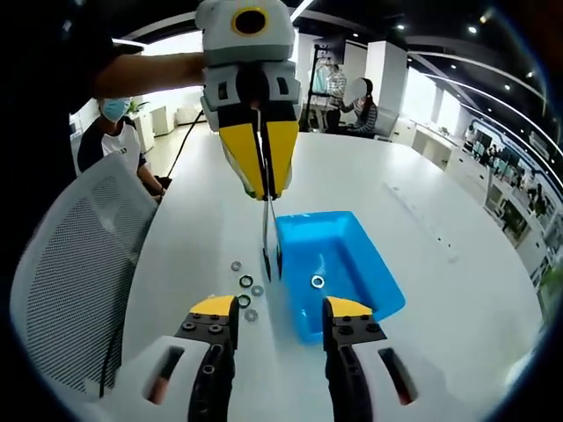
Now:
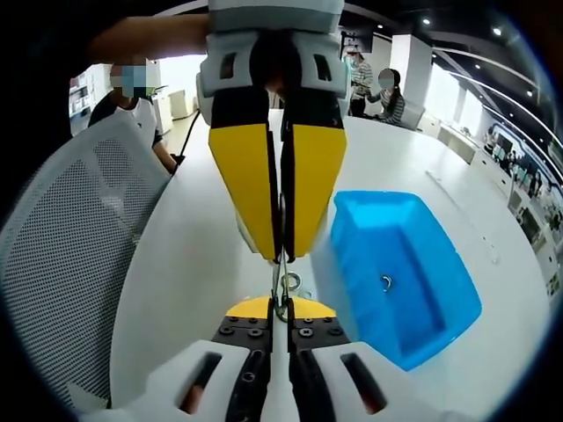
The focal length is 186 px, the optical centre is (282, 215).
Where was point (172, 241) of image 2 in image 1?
[163, 257]
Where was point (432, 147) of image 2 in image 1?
[396, 155]
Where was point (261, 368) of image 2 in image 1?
on the gripper
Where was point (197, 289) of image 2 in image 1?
[182, 290]
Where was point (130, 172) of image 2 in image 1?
[125, 204]
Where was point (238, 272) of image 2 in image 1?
[210, 277]
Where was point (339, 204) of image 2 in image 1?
[278, 226]
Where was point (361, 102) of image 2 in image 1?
[336, 112]
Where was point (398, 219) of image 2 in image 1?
[335, 232]
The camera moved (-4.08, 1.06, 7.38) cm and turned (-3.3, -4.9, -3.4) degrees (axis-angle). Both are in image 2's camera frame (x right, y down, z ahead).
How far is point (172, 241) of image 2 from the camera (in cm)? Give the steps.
In image 1: (163, 257)
Lens distortion: too large to triangulate
Depth by eye ≈ 18.6 cm
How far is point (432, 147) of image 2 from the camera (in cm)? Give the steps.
In image 1: (396, 155)
Lens distortion: too large to triangulate
Depth by eye ≈ 57.5 cm
